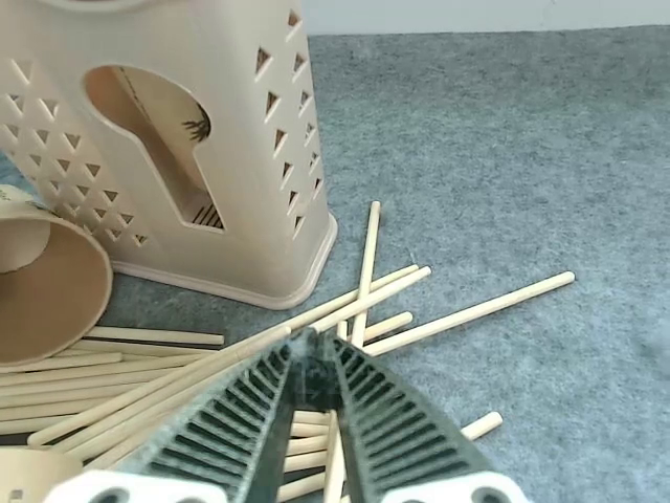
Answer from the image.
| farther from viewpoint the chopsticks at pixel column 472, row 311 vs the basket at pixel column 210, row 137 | The chopsticks |
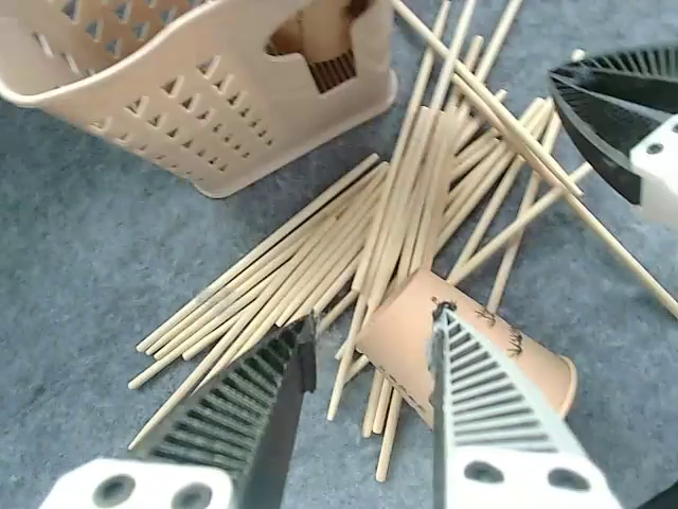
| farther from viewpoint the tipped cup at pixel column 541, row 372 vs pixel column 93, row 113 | The tipped cup at pixel column 541, row 372 |
